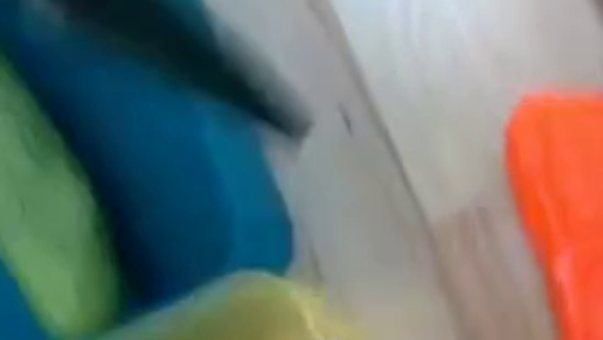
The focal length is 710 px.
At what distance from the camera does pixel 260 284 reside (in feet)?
0.700

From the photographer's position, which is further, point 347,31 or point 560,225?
point 347,31

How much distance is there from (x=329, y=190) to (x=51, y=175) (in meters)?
0.098

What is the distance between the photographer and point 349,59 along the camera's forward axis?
28.1 centimetres

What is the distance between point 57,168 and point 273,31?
9.5 cm

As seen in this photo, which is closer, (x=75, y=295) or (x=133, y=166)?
(x=75, y=295)

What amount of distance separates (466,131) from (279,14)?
90 millimetres

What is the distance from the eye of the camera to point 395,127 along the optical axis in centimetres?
26.9

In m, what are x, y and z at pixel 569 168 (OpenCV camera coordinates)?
(0.084, -0.001, 0.213)

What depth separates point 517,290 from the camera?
0.791 feet

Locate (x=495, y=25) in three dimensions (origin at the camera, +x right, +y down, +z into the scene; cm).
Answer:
(7.3, -5.4, 26.3)

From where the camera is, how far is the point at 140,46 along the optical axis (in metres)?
0.098

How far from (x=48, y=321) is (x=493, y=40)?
188 millimetres

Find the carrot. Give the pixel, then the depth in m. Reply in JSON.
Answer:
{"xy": [588, 338], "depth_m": 0.209}

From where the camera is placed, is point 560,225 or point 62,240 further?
point 62,240

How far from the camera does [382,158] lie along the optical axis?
10.57 inches

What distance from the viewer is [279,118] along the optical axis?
4.26 inches

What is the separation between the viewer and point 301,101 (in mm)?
284
